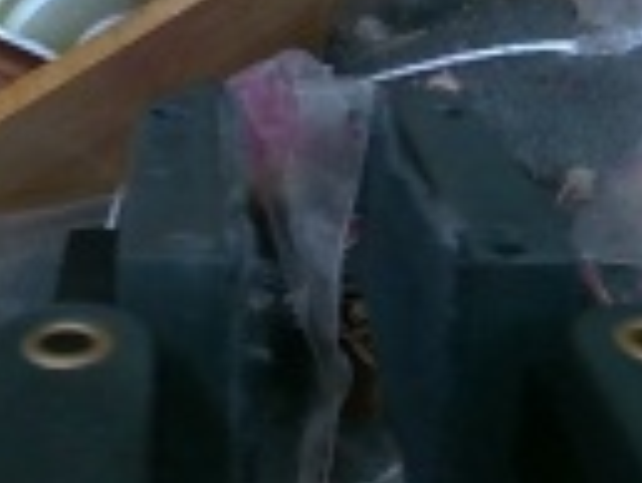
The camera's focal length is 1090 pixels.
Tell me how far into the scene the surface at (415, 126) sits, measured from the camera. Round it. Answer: 9 centimetres
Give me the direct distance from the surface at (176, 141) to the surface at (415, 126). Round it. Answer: 2 centimetres
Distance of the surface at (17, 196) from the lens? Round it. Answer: 11 centimetres
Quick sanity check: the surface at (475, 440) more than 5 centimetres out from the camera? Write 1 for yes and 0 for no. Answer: 1
